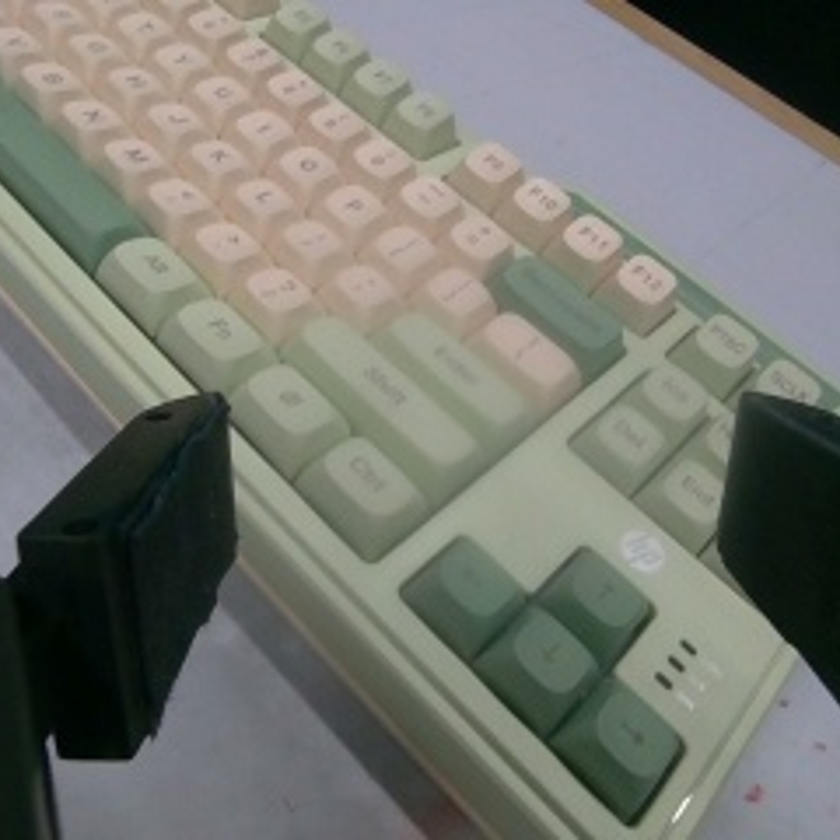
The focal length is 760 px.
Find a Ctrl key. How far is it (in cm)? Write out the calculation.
Pixel: (365, 498)
Endpoints: (327, 455), (400, 535)
Apparent size = sqrt((400 - 327)**2 + (535 - 455)**2) = 108 px
Real size ~ 2.2 cm
Distance from the camera = focal length * real size / apparent size = 760 * 2.2 / 108 = 15.5 cm
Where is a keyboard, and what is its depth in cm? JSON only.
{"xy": [246, 225], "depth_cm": 19.3}
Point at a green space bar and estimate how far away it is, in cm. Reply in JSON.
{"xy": [29, 159], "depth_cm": 18.3}
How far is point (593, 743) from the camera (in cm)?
13.1
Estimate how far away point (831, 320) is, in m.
0.295
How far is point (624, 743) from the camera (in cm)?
13.1
